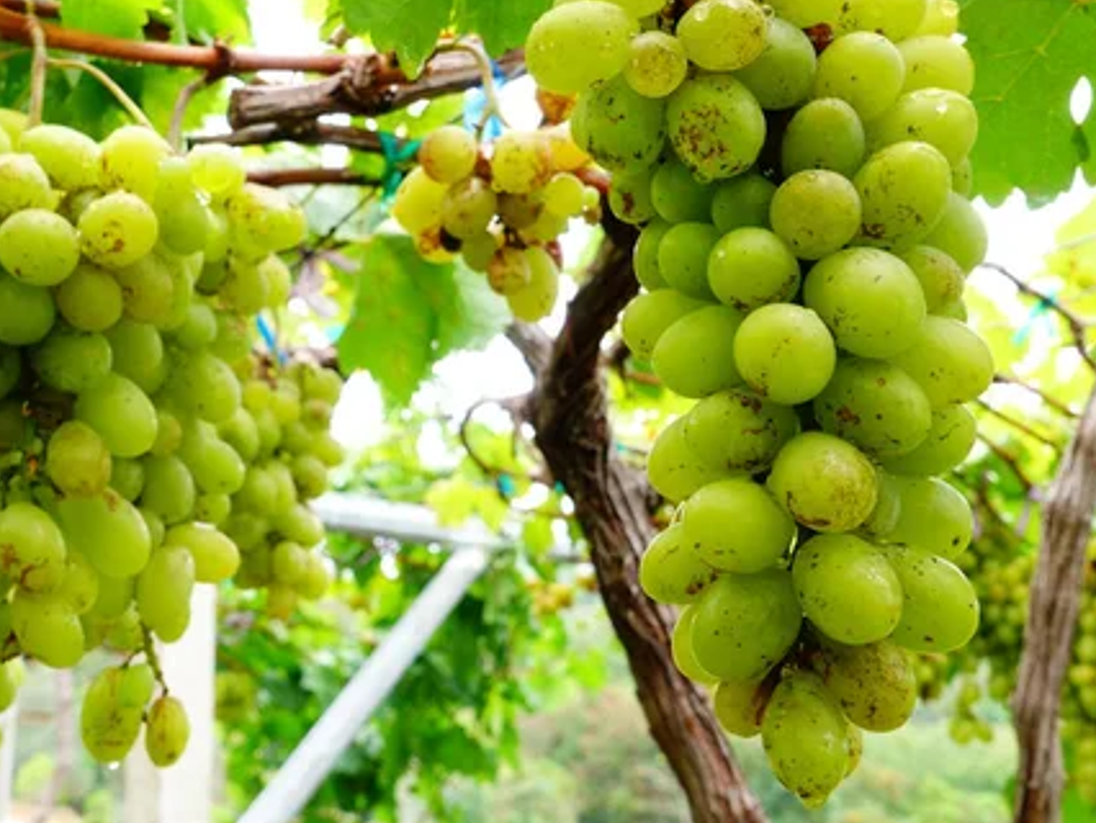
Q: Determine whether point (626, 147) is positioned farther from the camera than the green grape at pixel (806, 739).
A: Yes
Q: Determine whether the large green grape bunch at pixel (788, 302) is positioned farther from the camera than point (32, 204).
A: No
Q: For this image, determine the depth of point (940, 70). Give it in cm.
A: 44.2 centimeters
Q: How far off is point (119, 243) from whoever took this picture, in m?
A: 0.515 meters
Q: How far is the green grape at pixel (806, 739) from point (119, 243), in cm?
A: 23.4 centimeters
